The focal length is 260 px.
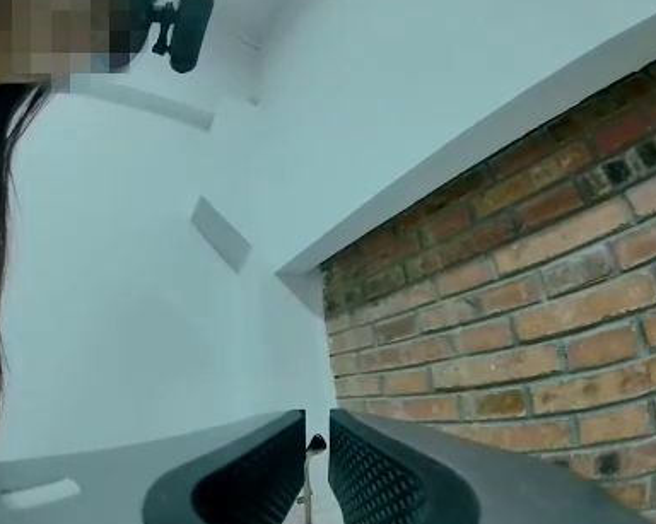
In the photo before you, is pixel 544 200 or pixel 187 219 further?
pixel 187 219

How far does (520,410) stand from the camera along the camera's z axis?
0.32 metres

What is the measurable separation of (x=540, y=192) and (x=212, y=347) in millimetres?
788

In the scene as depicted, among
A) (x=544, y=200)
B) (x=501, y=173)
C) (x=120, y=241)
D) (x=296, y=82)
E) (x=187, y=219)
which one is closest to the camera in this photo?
(x=544, y=200)

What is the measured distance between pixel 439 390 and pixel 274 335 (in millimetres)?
425

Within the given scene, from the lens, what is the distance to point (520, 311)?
36.5 centimetres

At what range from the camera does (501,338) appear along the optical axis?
0.38 meters

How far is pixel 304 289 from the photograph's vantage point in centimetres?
75.9

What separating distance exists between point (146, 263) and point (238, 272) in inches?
10.22

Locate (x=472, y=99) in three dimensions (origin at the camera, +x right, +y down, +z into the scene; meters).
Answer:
(0.223, -0.257, 0.341)

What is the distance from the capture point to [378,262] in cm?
63.4

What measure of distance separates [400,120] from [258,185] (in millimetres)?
537

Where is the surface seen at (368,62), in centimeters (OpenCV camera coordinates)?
(9.7, -48.6, 54.3)

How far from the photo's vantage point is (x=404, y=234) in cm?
58.8

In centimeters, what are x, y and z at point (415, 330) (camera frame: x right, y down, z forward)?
(18.6, 14.2, 51.2)

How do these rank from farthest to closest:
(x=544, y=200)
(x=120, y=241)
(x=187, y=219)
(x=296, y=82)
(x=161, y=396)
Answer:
1. (x=296, y=82)
2. (x=187, y=219)
3. (x=120, y=241)
4. (x=161, y=396)
5. (x=544, y=200)

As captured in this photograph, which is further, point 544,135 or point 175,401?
point 175,401

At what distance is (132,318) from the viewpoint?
0.53 m

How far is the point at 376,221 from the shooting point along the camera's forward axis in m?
0.56

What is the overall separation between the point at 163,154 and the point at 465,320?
0.99 m

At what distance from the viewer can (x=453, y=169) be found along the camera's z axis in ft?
1.45

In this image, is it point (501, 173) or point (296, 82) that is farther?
point (296, 82)

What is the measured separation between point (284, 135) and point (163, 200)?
0.43 meters
